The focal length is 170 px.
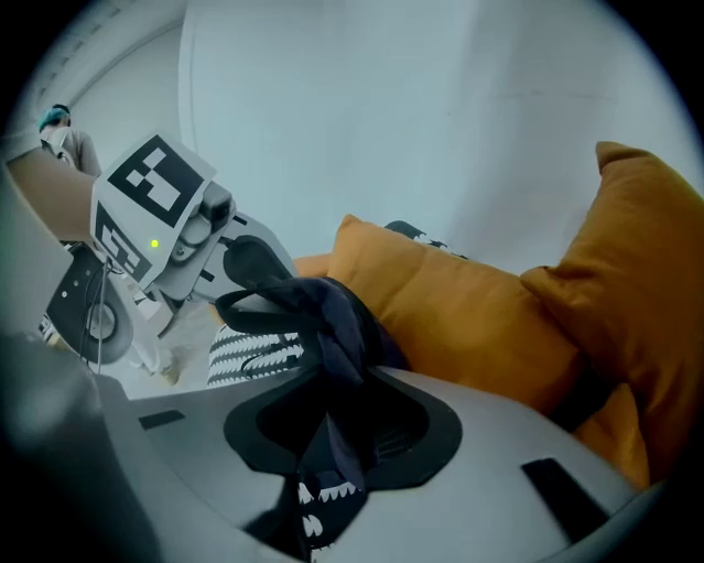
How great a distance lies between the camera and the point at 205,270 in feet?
0.350

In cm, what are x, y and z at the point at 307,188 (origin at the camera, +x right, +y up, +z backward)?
(-28.6, 60.1, -98.0)

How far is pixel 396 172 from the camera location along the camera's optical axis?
16.39 inches

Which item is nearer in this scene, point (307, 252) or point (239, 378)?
point (239, 378)

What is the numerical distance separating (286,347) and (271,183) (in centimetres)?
99.7

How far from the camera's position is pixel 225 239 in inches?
5.06

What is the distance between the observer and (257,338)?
430 millimetres

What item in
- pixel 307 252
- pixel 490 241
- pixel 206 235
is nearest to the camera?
pixel 206 235

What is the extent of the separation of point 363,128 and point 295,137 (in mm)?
562

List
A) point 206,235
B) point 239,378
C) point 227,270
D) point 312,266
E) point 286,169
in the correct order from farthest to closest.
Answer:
point 286,169, point 312,266, point 239,378, point 227,270, point 206,235

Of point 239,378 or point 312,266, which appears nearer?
point 239,378

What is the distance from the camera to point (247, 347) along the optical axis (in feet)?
1.350

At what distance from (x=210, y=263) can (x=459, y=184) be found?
37.9cm

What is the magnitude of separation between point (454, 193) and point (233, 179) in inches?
46.95

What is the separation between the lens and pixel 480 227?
23.2 cm

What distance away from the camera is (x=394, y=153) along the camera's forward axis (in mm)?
392

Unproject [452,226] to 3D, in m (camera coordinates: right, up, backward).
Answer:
(0.197, 0.109, -0.290)

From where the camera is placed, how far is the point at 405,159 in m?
0.361

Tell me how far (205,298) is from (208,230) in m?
0.053

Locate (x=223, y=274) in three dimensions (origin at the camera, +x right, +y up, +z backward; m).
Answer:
(-0.106, 0.005, -0.118)

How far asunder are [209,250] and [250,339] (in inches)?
16.28

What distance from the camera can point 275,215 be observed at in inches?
40.25

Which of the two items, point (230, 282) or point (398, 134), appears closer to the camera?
point (230, 282)
